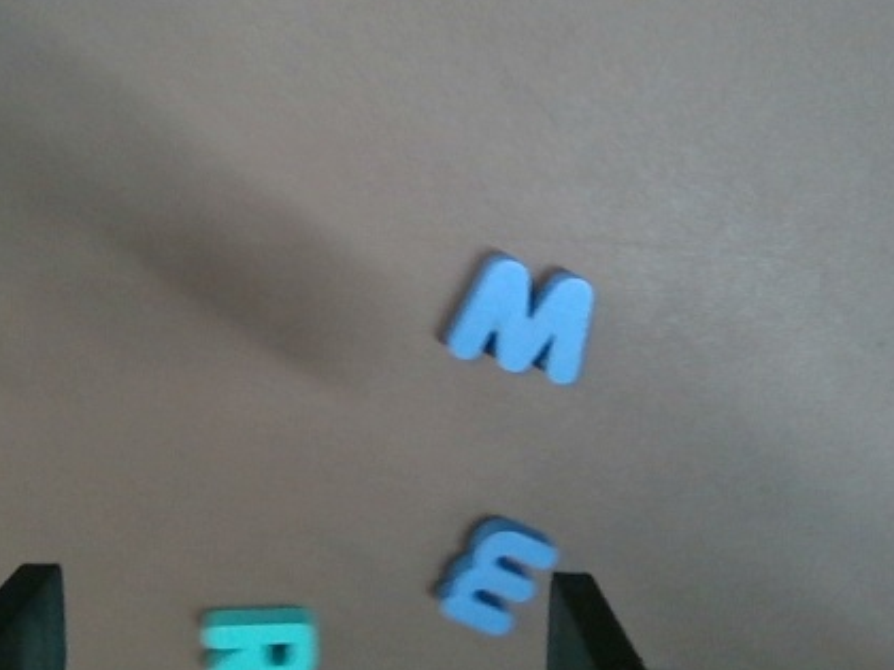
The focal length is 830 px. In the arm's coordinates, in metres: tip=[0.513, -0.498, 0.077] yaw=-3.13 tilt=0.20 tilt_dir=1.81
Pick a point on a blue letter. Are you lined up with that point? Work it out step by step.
Blue letter: pixel (526, 332)
Going straight down, the gripper lands at: (311, 429)
Gap right in the image ≈ 0.061 m
Gap up in the image ≈ 0.030 m
Image right, in the arm's axes = (cos(yaw), sin(yaw)) = (cos(-3.13), sin(-3.13)) = (-1.000, -0.012)
Image up, in the arm's axes = (-sin(yaw), cos(yaw)) = (0.012, -1.000)
Move = gap right * image right + gap up * image up = 0.061 * (-1.000, -0.012) + 0.030 * (0.012, -1.000) = (-0.061, -0.031) m
Target = tip + move = (0.513, -0.498) + (-0.061, -0.031) = (0.452, -0.529) m
Length of the move = sqrt((-0.061)^2 + (-0.031)^2) = 0.068 m
Lined up (within 0.02 m)? 0.068 >= 0.02, so no
